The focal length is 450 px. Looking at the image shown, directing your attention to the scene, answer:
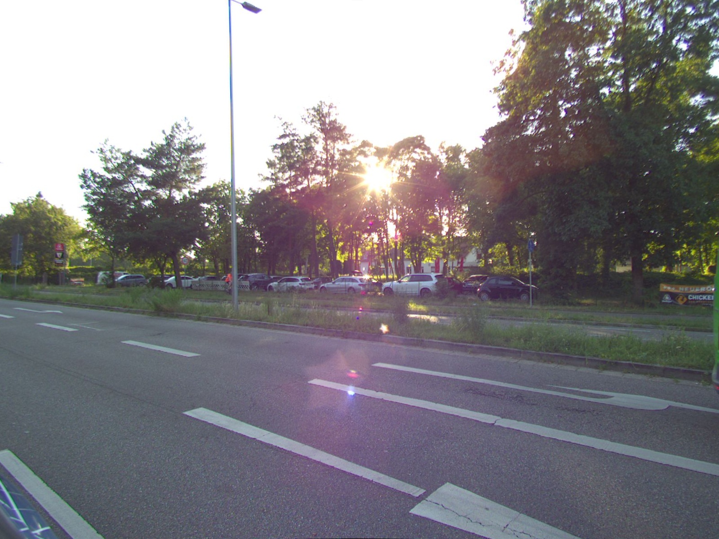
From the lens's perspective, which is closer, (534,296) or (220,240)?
(534,296)

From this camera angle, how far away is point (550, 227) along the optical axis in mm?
24451

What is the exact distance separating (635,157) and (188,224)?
38.6m

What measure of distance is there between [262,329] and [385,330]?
144 inches

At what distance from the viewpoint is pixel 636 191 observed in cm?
2141

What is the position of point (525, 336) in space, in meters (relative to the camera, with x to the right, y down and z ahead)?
(3.05, 1.19, 8.25)

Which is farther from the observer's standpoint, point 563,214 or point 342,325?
point 563,214

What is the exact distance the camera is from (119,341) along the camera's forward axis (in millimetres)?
10092

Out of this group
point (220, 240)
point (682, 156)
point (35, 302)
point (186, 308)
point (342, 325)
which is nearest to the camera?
point (342, 325)

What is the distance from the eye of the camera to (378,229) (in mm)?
44993

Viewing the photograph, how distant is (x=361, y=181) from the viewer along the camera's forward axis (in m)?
47.3

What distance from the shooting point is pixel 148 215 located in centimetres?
3911

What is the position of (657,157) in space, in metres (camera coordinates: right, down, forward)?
(12.12, -4.41, 18.19)

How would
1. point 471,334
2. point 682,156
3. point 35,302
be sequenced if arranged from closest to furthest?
point 471,334
point 682,156
point 35,302

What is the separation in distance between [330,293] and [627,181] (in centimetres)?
2066

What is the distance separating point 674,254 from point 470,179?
22326mm

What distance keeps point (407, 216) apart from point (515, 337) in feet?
117

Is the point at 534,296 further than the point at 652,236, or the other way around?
the point at 534,296

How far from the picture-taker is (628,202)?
20.2 meters

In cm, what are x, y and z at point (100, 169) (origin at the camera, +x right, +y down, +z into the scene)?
(-2257, -852, 3911)

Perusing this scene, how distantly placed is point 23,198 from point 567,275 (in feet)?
254

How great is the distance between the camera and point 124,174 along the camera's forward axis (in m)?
38.0

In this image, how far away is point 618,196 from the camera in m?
20.8
